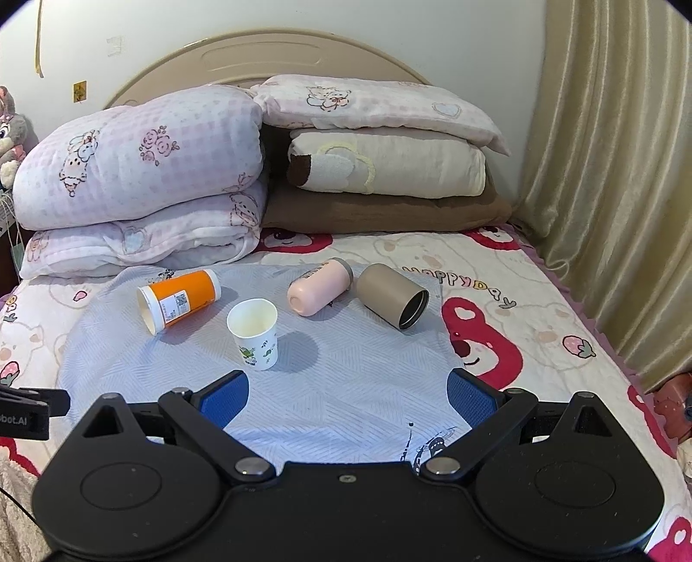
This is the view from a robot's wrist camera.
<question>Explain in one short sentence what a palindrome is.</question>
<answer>A palindrome is a word or phrase that reads the same forwards and backwards.</answer>
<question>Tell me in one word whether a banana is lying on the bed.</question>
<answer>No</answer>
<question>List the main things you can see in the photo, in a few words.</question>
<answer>Cups, pink bottle, cloth, folded bedding, curtain, gripper</answer>
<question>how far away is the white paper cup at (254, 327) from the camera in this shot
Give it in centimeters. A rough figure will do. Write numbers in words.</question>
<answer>forty centimetres</answer>
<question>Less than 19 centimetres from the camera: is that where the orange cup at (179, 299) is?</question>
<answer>no</answer>
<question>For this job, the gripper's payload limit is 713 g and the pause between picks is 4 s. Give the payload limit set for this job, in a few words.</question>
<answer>713 g</answer>
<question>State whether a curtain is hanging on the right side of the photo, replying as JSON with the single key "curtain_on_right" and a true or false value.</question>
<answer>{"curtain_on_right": true}</answer>
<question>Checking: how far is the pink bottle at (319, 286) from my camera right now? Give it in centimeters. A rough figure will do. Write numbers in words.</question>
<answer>fifty-one centimetres</answer>
